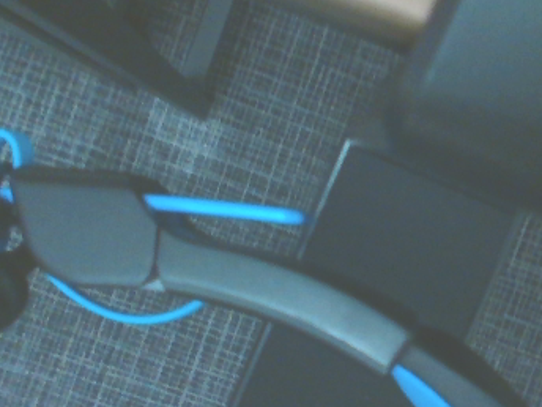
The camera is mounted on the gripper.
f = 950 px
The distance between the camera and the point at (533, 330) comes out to eighty-one centimetres.
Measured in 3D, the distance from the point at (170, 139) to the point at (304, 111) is twelve centimetres.
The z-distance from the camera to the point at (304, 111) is eighty-two centimetres.
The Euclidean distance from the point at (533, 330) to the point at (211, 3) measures thirty-nine centimetres.
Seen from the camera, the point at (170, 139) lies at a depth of eighty-two centimetres.
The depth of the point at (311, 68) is eighty-two centimetres.
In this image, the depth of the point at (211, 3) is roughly seventy-nine centimetres.
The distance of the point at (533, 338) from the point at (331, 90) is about twenty-eight centimetres.
